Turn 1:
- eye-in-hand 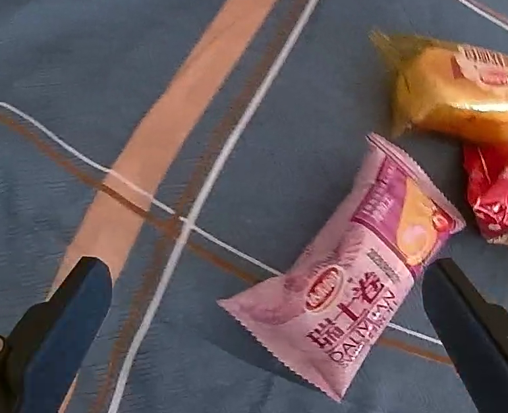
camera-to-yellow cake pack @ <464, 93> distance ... 17cm
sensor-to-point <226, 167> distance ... 19cm
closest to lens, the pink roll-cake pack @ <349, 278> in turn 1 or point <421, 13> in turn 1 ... The pink roll-cake pack @ <349, 278> in turn 1
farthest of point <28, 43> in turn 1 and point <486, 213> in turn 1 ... Point <28, 43> in turn 1
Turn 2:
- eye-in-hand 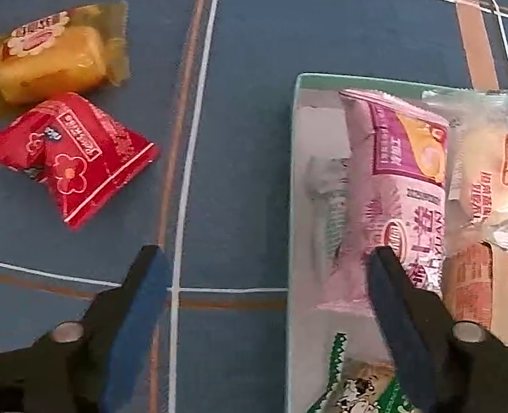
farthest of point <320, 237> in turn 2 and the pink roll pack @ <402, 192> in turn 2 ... Point <320, 237> in turn 2
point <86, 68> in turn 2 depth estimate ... 21cm
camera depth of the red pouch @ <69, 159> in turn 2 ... 18cm
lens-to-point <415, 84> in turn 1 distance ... 18cm
